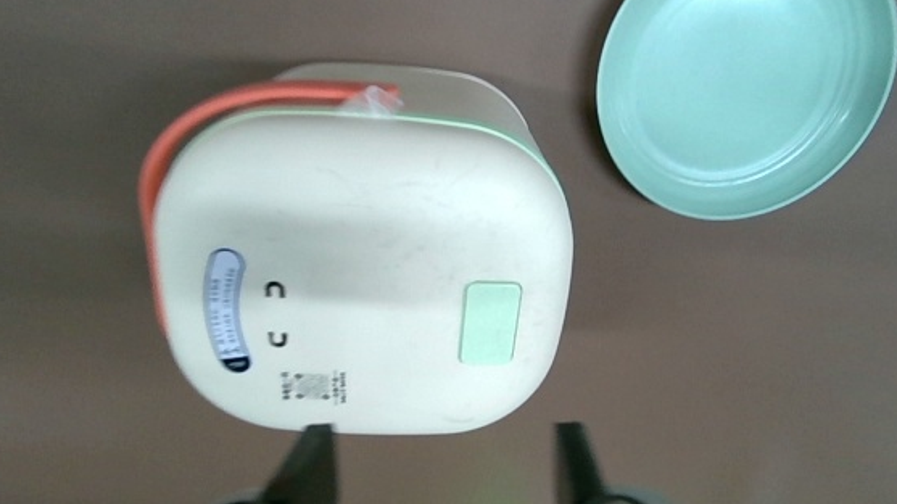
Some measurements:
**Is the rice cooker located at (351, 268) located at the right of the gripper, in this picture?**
no

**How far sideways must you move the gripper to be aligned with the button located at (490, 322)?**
1.0 centimeters to the right, more or less.

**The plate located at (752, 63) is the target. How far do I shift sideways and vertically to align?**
Move 18.7 centimeters to the right and 12.6 centimeters up to align with the plate located at (752, 63).

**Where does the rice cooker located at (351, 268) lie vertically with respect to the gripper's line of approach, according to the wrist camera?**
That's 2.0 centimeters up, gripper frame.

